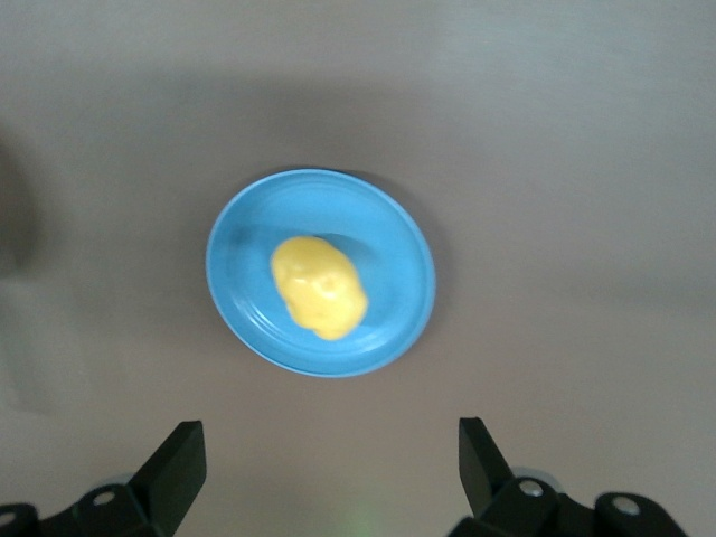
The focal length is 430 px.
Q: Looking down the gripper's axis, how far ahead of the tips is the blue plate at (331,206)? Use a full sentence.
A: The approach-axis offset between the TCP and the blue plate is 8.2 inches.
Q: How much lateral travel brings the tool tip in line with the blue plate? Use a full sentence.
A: The side offset from the fingertips to the blue plate works out to 0.5 inches left.
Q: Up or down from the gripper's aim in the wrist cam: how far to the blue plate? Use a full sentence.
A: Viewed through the wrist-mounted camera, the blue plate is displaced vertically from the gripper's boresight by 3.5 inches up.
